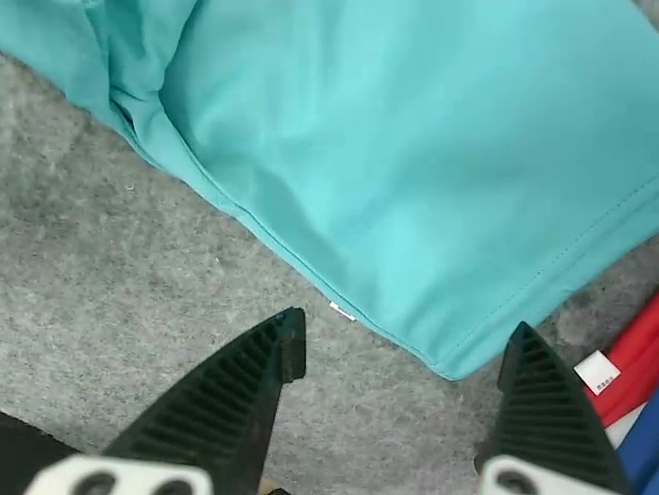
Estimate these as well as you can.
the spot at pixel x=237, y=320 depth from viewpoint ... 22 cm
the spot at pixel x=458, y=380 depth ... 24 cm
the spot at pixel x=335, y=417 depth estimate ... 25 cm
